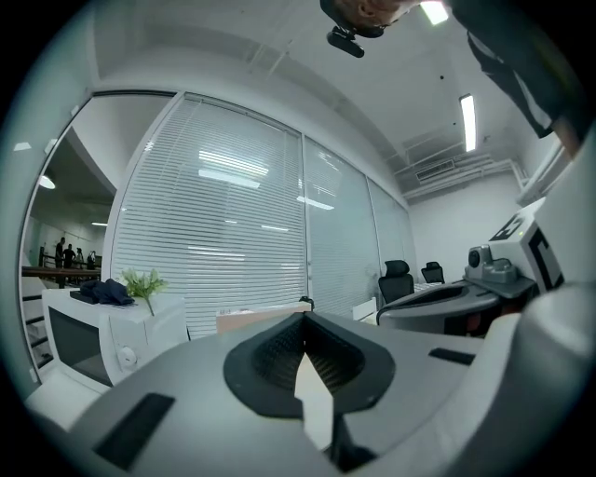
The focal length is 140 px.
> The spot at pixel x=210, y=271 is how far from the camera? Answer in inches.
24.1 in
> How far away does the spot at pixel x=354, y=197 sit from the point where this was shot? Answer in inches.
57.5 in
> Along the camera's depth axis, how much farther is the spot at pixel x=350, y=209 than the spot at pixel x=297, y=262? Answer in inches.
17.9 in
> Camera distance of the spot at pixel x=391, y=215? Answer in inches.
82.3 in
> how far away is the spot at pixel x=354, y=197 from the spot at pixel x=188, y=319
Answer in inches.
66.9 in
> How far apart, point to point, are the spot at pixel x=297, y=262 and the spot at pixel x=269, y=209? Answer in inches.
15.2 in
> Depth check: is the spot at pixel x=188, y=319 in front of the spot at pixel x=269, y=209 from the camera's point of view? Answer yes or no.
Yes
